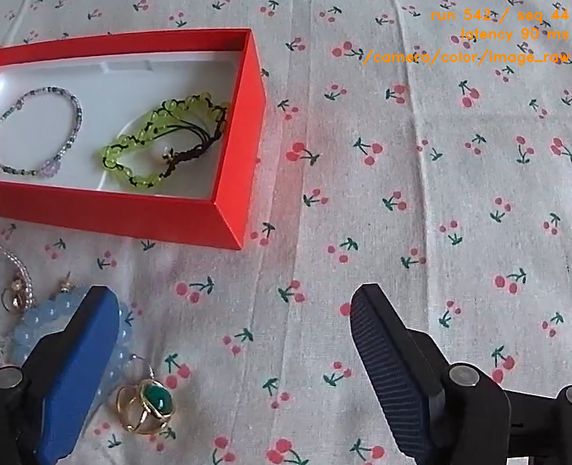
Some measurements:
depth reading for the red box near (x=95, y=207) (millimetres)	178
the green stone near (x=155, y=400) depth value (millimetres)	179
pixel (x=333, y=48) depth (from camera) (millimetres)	243
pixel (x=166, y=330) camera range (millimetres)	199
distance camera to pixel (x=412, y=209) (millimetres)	208
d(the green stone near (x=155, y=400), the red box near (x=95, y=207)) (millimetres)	93
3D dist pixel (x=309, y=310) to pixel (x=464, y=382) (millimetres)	121
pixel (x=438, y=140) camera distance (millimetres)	219
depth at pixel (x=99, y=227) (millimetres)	206
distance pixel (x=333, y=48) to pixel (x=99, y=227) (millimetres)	172
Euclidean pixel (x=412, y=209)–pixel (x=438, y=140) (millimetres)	44
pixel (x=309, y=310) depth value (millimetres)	195
